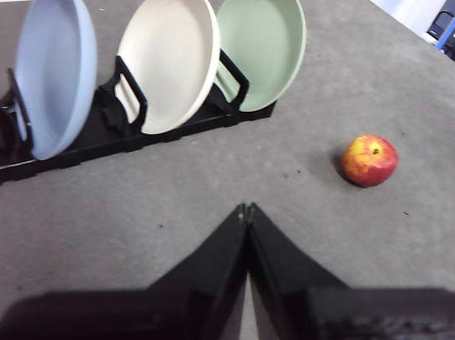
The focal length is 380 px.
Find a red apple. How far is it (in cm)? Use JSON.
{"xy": [371, 160], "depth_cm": 52.6}
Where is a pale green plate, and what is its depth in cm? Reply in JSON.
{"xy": [259, 41], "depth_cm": 59.7}
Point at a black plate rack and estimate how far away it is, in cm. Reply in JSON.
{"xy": [98, 134], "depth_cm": 51.4}
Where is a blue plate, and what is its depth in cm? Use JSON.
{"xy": [54, 66], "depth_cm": 46.8}
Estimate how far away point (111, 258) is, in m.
0.41
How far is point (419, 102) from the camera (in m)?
0.78
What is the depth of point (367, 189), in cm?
56.9
